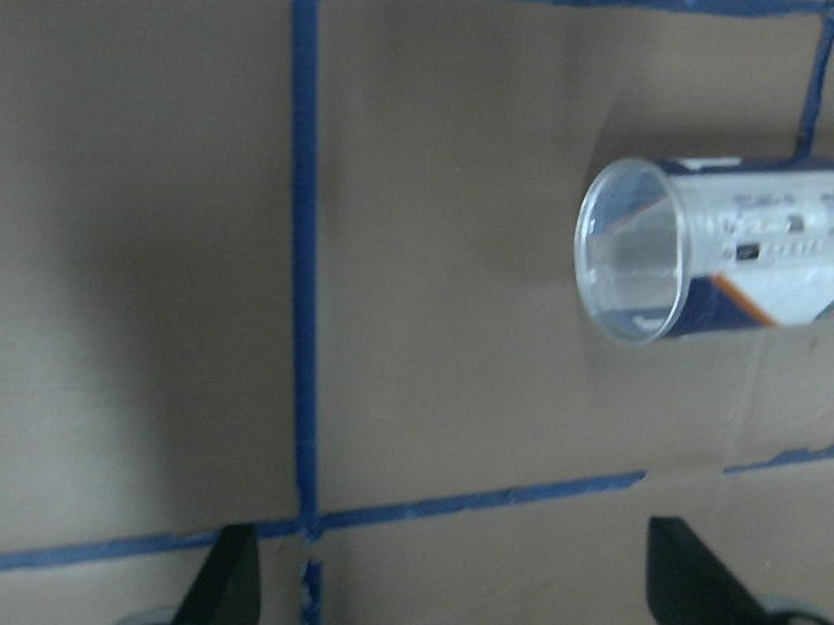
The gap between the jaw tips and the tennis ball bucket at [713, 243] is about 156mm.
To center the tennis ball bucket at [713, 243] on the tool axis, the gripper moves 107mm right and 73mm up.
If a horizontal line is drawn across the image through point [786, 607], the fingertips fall above it.
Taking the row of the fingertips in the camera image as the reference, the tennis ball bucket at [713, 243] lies above it.
